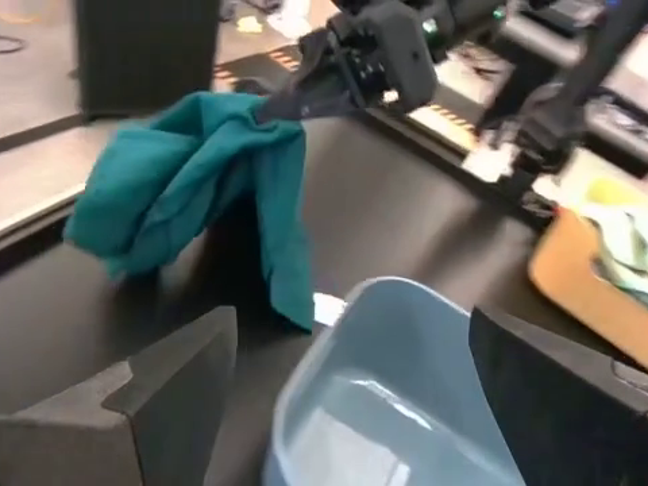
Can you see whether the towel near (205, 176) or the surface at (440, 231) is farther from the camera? The surface at (440, 231) is deeper.
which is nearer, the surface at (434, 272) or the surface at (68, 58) Going with the surface at (434, 272).
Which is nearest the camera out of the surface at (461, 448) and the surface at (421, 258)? The surface at (461, 448) is the nearer one.
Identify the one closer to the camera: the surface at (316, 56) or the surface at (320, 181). the surface at (316, 56)
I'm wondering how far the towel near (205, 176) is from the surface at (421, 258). About 318 millimeters apart.
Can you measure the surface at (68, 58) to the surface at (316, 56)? Roughly 2260 millimeters in a straight line.
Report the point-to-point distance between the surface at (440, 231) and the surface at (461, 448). ~300 millimeters
